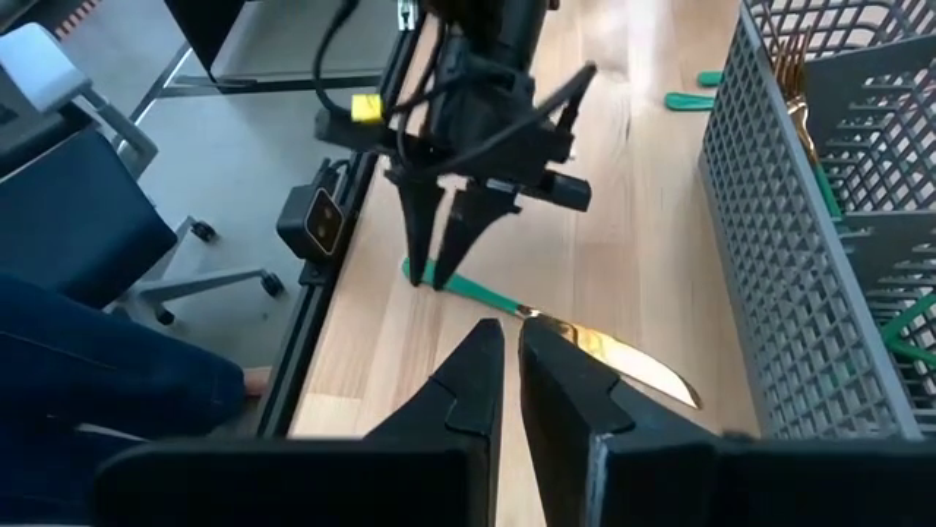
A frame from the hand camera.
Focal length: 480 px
How far ahead of the fingertips is the green handle at <476, 293>, measured along the gripper's pointing direction? -> 23.5cm
By how much should the gripper move forward to bring its tips level with the knife at <632, 363>? -> 17.7cm
How far do I shift left or right to line up with the knife at <632, 363>? -> right by 10.0cm
